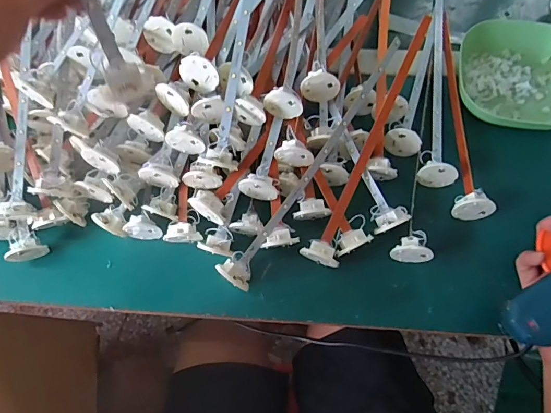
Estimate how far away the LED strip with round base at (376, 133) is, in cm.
40.8
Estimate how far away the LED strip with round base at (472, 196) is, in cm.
44.0
